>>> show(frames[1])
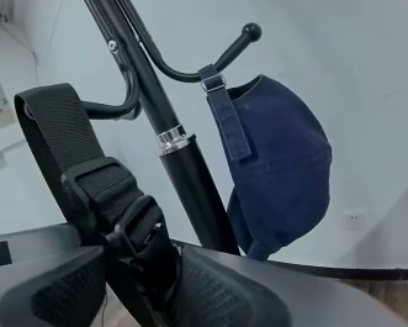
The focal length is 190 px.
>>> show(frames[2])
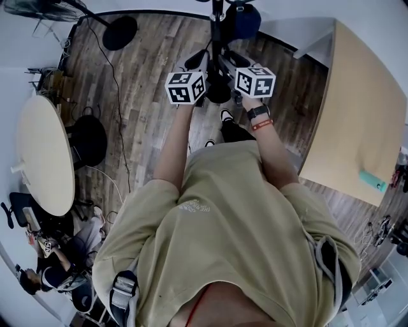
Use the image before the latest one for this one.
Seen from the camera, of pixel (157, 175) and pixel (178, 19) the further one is pixel (157, 175).
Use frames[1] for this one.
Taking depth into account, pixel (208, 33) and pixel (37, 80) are 2141mm apart.
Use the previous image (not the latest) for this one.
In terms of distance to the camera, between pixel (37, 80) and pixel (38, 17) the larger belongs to pixel (37, 80).
